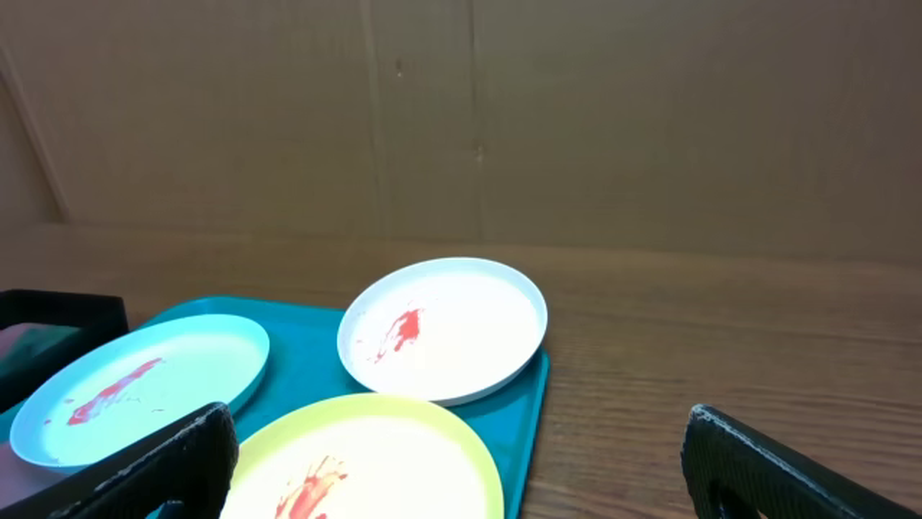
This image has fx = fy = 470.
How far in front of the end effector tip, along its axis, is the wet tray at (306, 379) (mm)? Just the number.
248
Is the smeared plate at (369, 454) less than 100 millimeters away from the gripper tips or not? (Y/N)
N
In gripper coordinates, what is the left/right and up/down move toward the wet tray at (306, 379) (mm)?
left 131, down 191
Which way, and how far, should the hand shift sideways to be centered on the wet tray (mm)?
left 131
